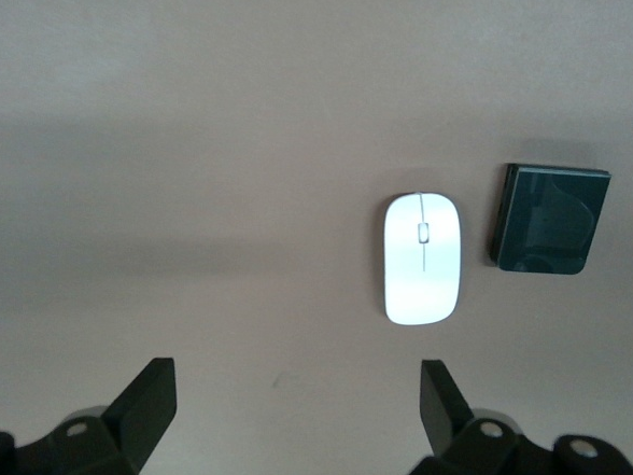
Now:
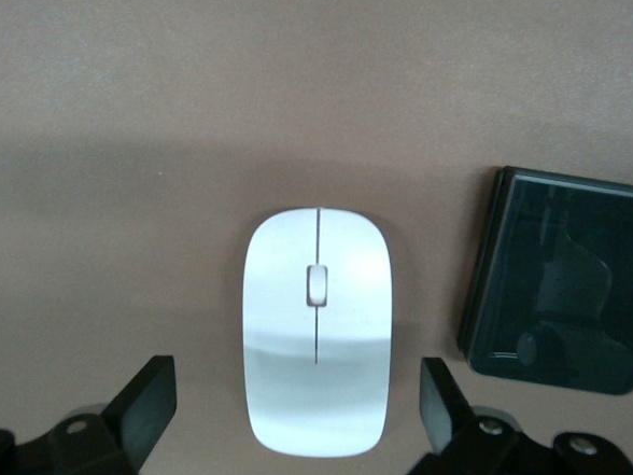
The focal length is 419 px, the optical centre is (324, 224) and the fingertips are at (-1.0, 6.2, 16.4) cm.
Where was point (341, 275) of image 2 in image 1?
[435, 227]
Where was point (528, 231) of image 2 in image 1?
[525, 196]
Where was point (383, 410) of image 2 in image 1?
[458, 293]
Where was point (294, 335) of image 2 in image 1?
[412, 258]
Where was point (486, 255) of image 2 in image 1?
[504, 212]
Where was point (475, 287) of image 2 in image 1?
[499, 227]
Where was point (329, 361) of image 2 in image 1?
[430, 270]
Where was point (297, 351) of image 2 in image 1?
[414, 265]
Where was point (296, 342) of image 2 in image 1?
[414, 262]
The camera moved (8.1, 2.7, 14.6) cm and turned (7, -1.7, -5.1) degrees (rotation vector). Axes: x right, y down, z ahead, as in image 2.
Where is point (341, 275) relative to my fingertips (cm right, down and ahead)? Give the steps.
Same point in image 1: (435, 227)
Lens distortion: small
With the camera's turn undone = (435, 227) rotated by (-7, 1.7, 5.1) degrees = (447, 289)
Shift in x = 447 - 341 = 106 px
Pixels from centre = 447 - 324 = 123 px
Depth = (focal length × move right - pixels from centre × move ahead) / shift = (419 × 8.1 - 123 × 14.6) / 106 = (3393.9 - 1795.8) / 106 = 1598.1 / 106 = 15.1 cm
Right of the camera = (x - centre x) × depth / focal length = (341 - 324) × 15.1 / 419 = 0.6 cm
Down from the camera = (y - centre y) × depth / focal length = (275 - 224) × 15.1 / 419 = 1.8 cm
From the fingertips = (right, down, depth) - fingertips = (0.6, 1.8, 15.1) - (-1.0, 6.2, 16.4) = (1.6, -4.4, -1.3) cm
Between the fingers? no
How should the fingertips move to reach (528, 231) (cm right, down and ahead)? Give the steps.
Same point in image 1: (525, 196)
Lens distortion: small
With the camera's turn undone = (525, 196) rotated by (-7, 1.7, 5.1) degrees = (540, 266)
Shift in y = 266 - 231 = 35 px
Pixels from centre = 266 - 224 = 42 px
Depth = (focal length × move down - pixels from centre × move ahead) / shift = (419 × 2.7 - 42 × 14.6) / 35 = (1131.3 - 613.2) / 35 = 518.1 / 35 = 14.8 cm
Right of the camera = (x - centre x) × depth / focal length = (528 - 324) × 14.8 / 419 = 7.2 cm
Down from the camera = (y - centre y) × depth / focal length = (231 - 224) × 14.8 / 419 = 0.2 cm
From the fingertips = (right, down, depth) - fingertips = (7.2, 0.2, 14.8) - (-1.0, 6.2, 16.4) = (8.2, -6.0, -1.6) cm
Between the fingers? no
